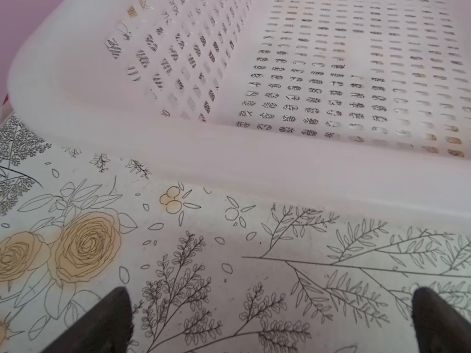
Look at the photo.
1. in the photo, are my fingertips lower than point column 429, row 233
Yes.
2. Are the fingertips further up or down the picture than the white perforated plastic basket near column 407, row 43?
In the picture, the fingertips appear further down.
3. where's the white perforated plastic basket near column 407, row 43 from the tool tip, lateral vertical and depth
It needs 0.118 m right, 0.045 m up and 0.192 m forward.
